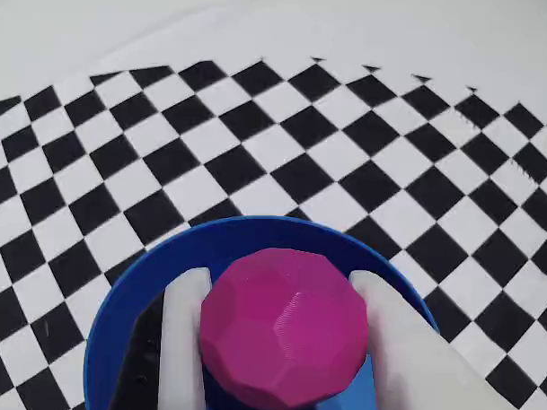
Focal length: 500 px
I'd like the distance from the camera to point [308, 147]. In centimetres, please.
approx. 21.4 centimetres
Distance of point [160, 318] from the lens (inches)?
approx. 4.1 inches
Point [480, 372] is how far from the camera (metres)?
approx. 0.157 metres
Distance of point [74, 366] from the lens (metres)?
approx. 0.158 metres
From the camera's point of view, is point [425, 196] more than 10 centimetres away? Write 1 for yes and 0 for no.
1
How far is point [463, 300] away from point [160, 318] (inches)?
approx. 4.7 inches
